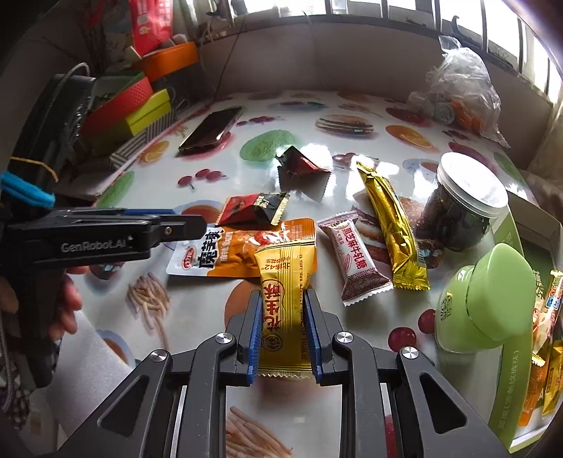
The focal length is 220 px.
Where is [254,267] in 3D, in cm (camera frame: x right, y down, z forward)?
(-1.9, 2.0, 15.6)

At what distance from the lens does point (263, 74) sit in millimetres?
465

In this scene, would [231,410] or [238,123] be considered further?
[238,123]

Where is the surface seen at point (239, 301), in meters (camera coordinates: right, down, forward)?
(-0.029, 0.043, 0.147)

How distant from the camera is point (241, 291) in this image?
0.151 metres

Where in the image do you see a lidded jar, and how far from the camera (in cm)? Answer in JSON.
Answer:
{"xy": [461, 208], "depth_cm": 11.7}

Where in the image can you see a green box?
(510, 405)

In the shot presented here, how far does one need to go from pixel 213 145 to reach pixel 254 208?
186 mm

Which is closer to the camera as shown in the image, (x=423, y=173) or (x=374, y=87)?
(x=423, y=173)

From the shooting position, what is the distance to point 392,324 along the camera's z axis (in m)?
0.121

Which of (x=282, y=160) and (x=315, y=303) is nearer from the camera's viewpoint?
(x=315, y=303)

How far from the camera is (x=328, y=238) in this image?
0.168 m

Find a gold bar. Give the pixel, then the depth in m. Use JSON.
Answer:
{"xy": [391, 226], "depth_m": 0.147}

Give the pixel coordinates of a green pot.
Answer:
(486,303)

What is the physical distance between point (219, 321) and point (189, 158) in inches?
9.89

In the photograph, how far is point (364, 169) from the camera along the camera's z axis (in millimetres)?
187

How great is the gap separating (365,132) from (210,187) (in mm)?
230

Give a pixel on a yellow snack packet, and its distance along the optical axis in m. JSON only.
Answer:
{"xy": [285, 282], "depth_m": 0.112}

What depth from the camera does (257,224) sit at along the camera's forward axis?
0.185 m

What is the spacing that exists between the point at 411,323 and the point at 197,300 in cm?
15.4

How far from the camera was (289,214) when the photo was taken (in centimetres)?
19.1

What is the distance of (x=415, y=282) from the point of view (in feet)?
0.408
